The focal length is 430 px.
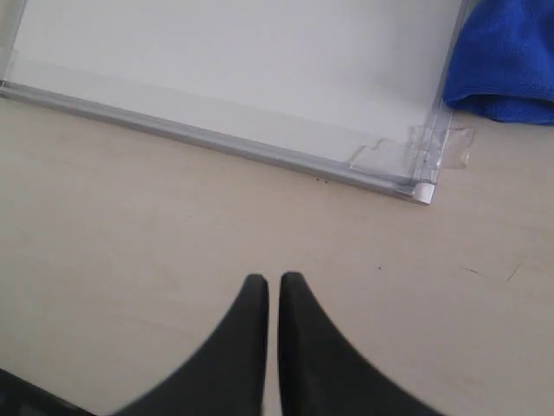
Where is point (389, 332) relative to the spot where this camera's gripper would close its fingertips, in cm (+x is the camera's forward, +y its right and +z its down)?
(18.4, 8.1, 6.9)

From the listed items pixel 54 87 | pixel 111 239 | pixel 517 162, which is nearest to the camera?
pixel 517 162

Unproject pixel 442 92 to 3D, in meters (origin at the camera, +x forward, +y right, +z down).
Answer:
(0.308, 0.120, -0.070)

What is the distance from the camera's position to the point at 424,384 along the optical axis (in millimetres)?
295

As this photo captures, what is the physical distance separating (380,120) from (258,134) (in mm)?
96

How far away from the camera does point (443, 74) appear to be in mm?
310

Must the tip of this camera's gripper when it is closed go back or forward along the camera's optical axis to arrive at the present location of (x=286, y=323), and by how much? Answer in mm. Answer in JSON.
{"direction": "back", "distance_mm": 29}

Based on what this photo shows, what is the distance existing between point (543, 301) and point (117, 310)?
1.051 feet

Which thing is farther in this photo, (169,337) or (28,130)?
(28,130)

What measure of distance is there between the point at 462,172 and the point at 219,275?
199 millimetres

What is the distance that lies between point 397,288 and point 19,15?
437 mm

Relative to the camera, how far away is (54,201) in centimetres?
39.2

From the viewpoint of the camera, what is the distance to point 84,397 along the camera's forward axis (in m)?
0.36

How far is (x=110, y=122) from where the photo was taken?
1.270 ft

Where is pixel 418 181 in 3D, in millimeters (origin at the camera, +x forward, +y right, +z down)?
(300, 100, -6)

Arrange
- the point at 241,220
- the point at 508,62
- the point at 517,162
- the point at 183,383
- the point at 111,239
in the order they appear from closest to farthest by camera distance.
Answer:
1. the point at 183,383
2. the point at 508,62
3. the point at 517,162
4. the point at 241,220
5. the point at 111,239

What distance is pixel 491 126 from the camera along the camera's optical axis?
0.989 feet

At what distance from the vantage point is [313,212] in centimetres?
33.1

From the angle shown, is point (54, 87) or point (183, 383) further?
point (54, 87)

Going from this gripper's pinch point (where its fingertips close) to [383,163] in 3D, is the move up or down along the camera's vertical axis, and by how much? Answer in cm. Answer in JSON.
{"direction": "up", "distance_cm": 5.1}

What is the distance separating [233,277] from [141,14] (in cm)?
24.7

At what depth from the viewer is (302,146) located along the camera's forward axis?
13.17 inches

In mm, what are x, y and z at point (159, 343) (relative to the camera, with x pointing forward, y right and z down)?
(349, -94, 125)

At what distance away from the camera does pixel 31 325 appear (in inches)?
15.09

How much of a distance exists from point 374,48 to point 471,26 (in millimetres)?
68

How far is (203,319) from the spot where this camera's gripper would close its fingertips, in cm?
24.0
